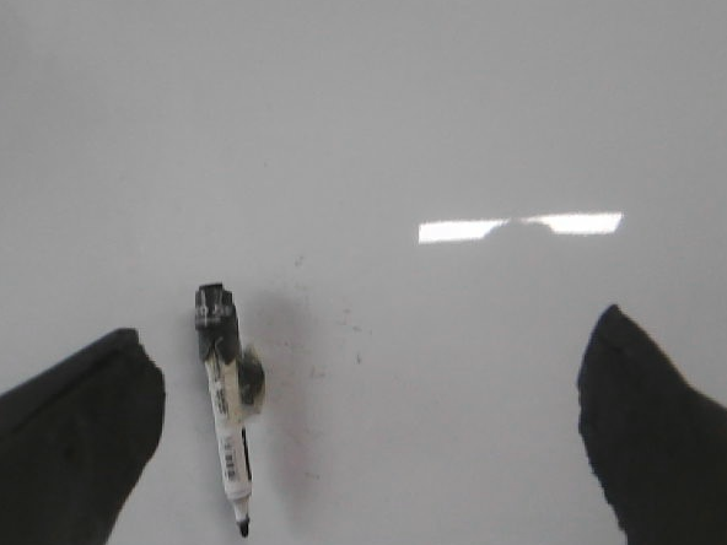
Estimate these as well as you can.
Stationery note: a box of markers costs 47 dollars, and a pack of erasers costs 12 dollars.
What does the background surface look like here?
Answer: It is a smooth, glossy, whitish surface with a few small dark specks and a bright light reflection.
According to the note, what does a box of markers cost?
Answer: A box of markers costs 47 dollars.
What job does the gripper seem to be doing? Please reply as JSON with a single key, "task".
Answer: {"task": "approaching a marker, possibly to pick it up"}
The spot at 226,401 — depth? A rough figure will do.
Answer: 33 cm
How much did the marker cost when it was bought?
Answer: The photo doesn't show what the marker cost, so I can't tell.
